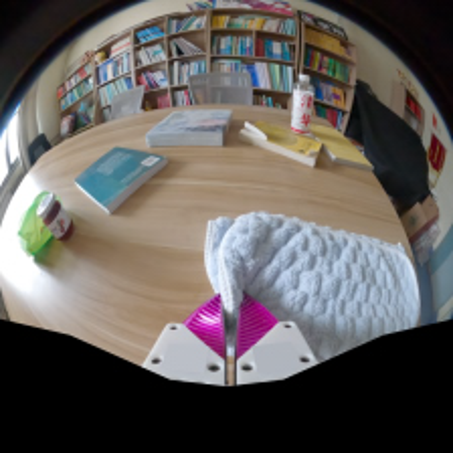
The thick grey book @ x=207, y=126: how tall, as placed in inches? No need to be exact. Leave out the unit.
2
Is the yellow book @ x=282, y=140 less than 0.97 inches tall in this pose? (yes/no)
No
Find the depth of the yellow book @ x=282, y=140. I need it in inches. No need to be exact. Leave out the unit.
16
